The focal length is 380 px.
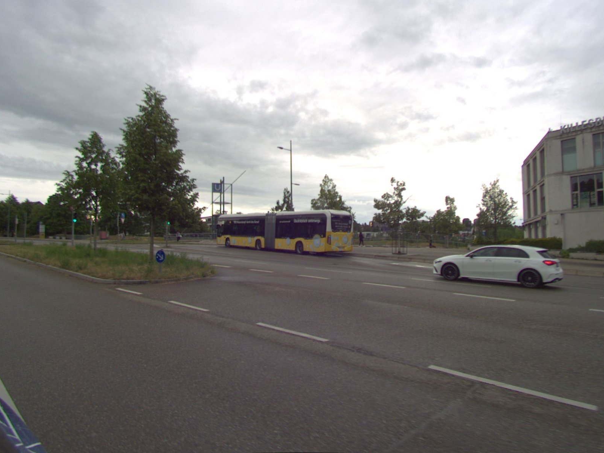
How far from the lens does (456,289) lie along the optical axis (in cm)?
1146

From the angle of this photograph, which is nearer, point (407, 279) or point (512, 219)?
point (407, 279)

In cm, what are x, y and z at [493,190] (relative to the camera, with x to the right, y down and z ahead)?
(1605, -289, 3150)

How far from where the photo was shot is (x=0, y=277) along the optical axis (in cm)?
1361

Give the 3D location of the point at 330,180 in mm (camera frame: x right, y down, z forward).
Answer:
(2598, -4049, 34046)

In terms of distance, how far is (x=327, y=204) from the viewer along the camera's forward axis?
32.7m

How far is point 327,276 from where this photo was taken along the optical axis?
14.8 m

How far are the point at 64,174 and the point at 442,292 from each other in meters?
20.0

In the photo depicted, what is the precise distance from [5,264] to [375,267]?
63.3 feet

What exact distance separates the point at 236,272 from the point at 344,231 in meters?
13.0

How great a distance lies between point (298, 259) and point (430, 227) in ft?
129

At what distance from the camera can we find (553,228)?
40.7 meters

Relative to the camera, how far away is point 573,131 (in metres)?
39.5

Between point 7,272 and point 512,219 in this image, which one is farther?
point 512,219

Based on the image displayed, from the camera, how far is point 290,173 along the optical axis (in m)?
36.9

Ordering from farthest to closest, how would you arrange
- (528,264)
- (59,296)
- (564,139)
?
1. (564,139)
2. (528,264)
3. (59,296)

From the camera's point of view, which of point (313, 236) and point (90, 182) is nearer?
point (90, 182)

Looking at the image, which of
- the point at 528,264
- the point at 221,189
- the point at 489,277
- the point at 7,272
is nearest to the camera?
the point at 528,264

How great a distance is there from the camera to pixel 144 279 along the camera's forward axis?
38.2 feet

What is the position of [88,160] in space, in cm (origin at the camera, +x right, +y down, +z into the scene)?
(-1137, -342, 2003)

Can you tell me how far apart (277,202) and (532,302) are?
4698 centimetres

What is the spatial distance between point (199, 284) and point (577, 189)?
140 feet

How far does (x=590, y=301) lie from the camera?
955cm
